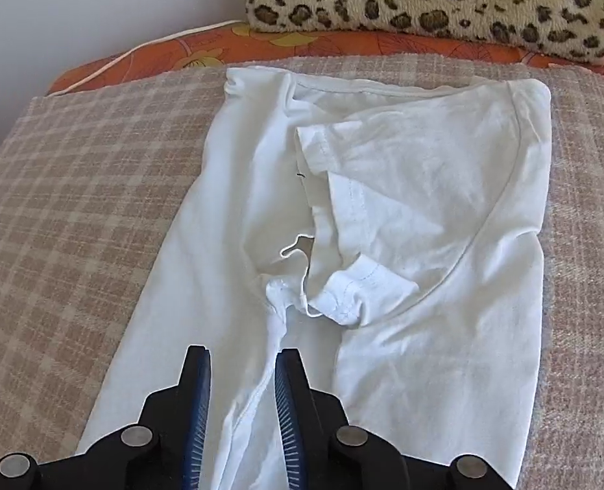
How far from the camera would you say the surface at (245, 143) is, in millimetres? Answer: ~266 mm
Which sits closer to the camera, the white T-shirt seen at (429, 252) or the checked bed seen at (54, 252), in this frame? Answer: the white T-shirt
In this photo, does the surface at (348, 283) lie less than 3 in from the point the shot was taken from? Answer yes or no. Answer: no
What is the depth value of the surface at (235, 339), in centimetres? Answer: ~19.6 cm
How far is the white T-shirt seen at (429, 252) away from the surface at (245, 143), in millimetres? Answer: ~143 mm
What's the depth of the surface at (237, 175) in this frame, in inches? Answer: ~9.9 in
